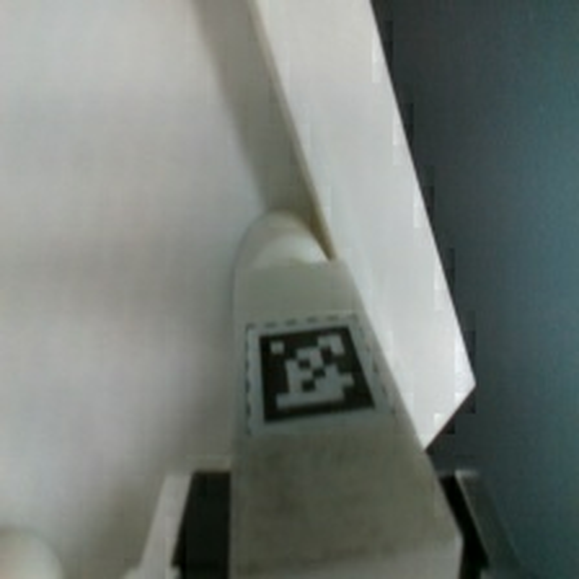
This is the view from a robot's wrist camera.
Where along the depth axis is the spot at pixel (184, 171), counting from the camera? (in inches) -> Maybe 5.4 inches.
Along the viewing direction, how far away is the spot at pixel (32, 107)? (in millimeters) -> Roughly 127 millimeters from the viewpoint.
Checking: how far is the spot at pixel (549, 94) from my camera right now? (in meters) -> Approximately 0.155 meters.
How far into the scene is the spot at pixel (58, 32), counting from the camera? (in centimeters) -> Roughly 12.5 centimeters from the viewpoint.
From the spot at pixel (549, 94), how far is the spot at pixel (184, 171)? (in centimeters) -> Approximately 13.6 centimeters.
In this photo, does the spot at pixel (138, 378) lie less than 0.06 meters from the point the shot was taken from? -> no
